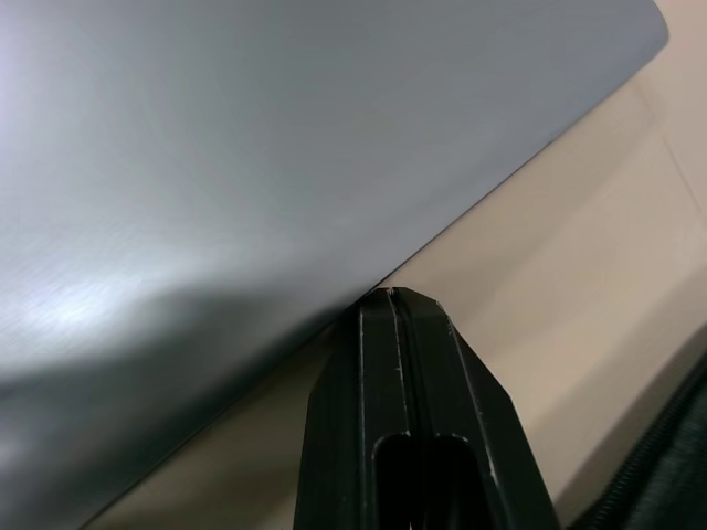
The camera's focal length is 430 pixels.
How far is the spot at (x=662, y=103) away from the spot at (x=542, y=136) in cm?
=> ~6.5 cm
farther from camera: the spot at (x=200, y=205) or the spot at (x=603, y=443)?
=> the spot at (x=603, y=443)
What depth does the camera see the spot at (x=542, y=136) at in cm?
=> ~10.5 cm
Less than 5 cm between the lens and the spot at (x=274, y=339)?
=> no
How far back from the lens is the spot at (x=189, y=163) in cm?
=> ~7.5 cm
